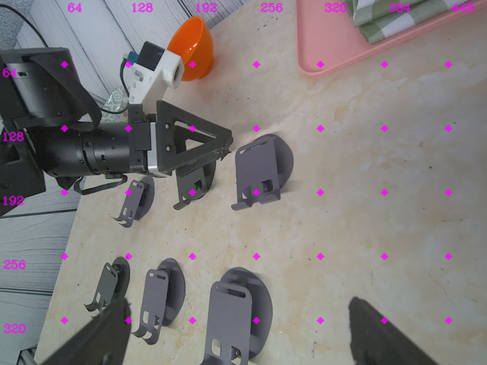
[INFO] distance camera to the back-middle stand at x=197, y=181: 14 inches
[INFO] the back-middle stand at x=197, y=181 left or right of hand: left
